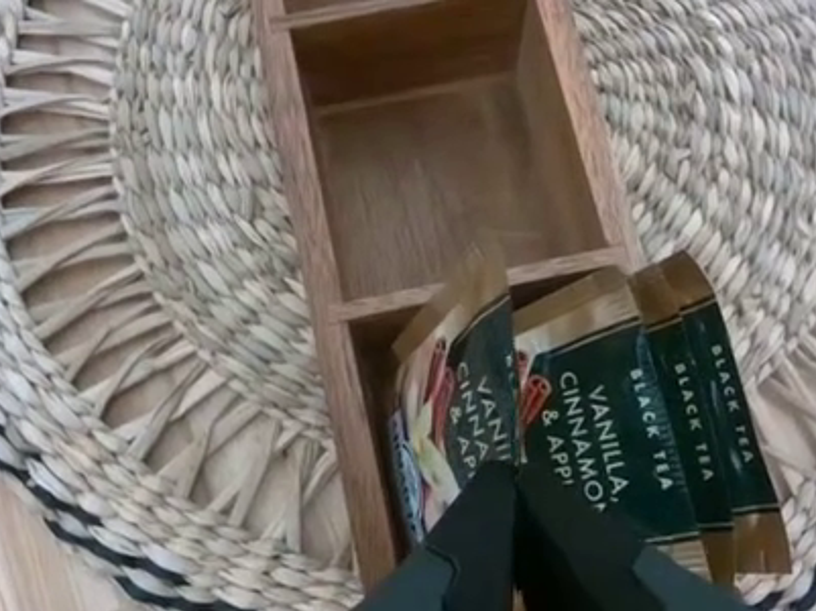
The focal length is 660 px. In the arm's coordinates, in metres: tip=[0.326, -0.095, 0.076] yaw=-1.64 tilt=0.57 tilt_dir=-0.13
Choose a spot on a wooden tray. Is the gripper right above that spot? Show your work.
Wooden tray: at (442, 131)
Spot straight below the gripper: (469, 495)
Error right in the picture ≈ -0.009 m
Error up in the picture ≈ 0.111 m
Picture right, in the arm's axes = (cos(yaw), sin(yaw)) = (cos(-1.64), sin(-1.64)) = (-0.069, -0.998)
Picture up, in the arm's axes = (-sin(yaw), cos(yaw)) = (0.998, -0.069)
Move = error right × picture right + error up × picture up = -0.009 × (-0.069, -0.998) + 0.111 × (0.998, -0.069) = (0.111, 0.001) m
Goal = tip + move = (0.326, -0.095) + (0.111, 0.001) = (0.437, -0.094) m
Distance to move = √(0.111² + 0.001²) = 0.111 m
Lined up (within 0.02 m)? 0.111 ≥ 0.02, so no
